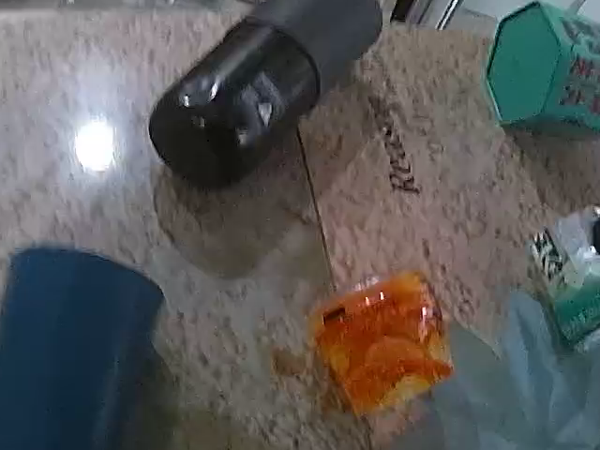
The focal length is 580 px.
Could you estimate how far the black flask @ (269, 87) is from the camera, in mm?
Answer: ~307mm
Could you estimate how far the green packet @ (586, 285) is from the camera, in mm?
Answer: ~330mm
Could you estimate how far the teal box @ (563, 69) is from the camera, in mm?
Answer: ~368mm
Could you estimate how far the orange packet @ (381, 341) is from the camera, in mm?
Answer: ~266mm
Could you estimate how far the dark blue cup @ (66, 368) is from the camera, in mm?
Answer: ~219mm
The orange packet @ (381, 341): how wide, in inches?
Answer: ~2.4in
